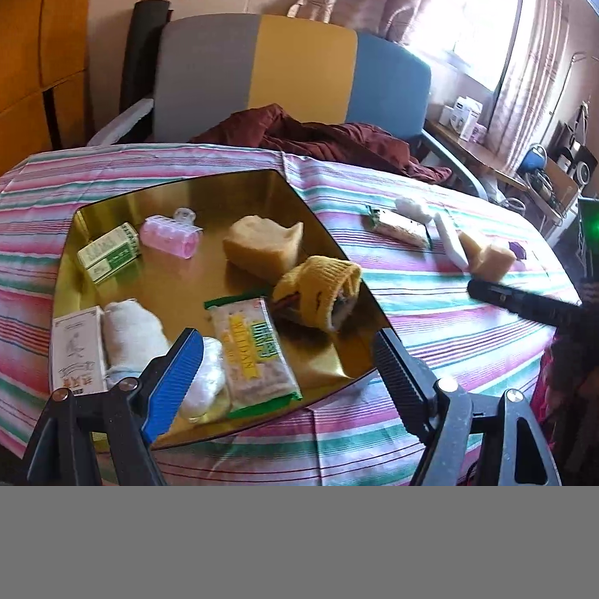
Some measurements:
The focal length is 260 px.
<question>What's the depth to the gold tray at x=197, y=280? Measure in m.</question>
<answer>0.259 m</answer>
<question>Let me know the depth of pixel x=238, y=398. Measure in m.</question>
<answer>0.161 m</answer>
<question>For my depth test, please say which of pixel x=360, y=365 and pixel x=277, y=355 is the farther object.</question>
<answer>pixel x=360, y=365</answer>
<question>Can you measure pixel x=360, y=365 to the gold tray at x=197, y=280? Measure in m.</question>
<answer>0.185 m</answer>
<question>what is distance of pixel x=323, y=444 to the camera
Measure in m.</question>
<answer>0.163 m</answer>
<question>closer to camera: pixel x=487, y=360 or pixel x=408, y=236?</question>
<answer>pixel x=487, y=360</answer>
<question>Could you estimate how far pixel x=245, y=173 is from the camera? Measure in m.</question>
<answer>0.326 m</answer>
